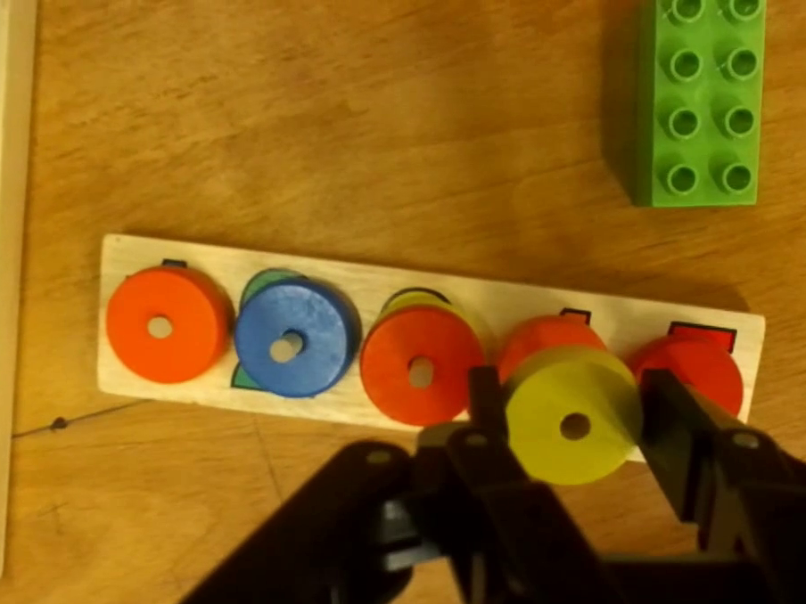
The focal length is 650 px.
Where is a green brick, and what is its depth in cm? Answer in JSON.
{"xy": [703, 34], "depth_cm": 18.9}
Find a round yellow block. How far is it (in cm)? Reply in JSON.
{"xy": [572, 404], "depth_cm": 16.1}
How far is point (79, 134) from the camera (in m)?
0.217
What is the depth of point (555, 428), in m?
0.162
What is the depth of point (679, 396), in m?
0.147
